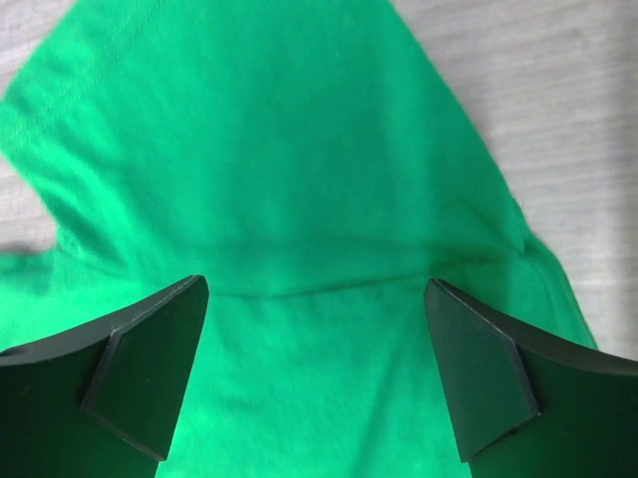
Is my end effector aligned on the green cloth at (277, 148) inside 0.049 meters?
Yep
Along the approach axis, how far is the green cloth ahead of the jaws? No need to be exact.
Around 0.05 meters
